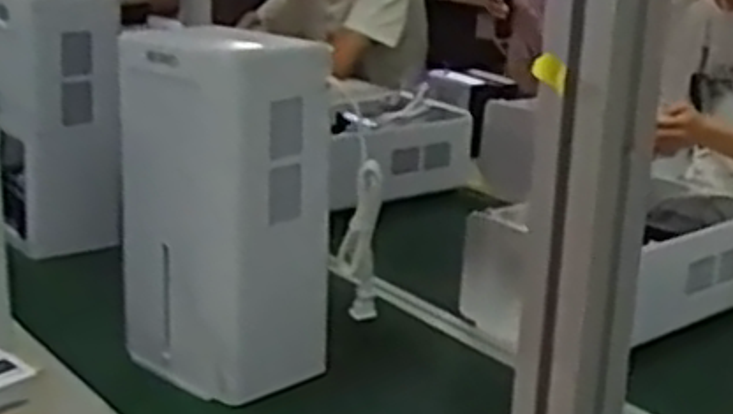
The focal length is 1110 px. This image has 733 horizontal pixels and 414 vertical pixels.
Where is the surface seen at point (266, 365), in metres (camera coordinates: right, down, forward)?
(-0.104, 0.165, 1.164)

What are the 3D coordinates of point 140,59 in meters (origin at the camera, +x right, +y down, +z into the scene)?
(-0.229, -0.150, 1.122)

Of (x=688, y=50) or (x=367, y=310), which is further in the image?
(x=688, y=50)

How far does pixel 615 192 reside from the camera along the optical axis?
519 millimetres

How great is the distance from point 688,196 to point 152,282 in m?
0.713

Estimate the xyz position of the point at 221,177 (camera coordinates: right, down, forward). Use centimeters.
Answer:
(-14.8, -3.1, 113.1)

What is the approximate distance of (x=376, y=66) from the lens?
283.1 cm

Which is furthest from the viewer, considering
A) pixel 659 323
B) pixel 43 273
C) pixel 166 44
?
pixel 43 273

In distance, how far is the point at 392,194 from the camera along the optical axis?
1.836 m

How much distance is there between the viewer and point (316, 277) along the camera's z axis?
3.795ft

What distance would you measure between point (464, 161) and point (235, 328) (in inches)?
31.81

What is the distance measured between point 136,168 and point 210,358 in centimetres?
21.4

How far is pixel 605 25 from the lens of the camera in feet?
1.560

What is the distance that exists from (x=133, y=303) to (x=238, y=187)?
18.2 centimetres

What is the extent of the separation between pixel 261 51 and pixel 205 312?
0.932 feet

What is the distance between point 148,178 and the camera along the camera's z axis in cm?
115.5

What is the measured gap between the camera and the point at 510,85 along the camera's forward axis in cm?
206.8

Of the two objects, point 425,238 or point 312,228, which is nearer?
point 312,228

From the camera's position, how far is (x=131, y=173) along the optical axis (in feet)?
3.797

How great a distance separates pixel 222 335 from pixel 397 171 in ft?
2.360

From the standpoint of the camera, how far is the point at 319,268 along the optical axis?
1.150m

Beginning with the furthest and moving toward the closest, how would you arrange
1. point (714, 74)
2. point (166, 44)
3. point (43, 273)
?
1. point (714, 74)
2. point (43, 273)
3. point (166, 44)

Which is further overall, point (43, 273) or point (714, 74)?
point (714, 74)
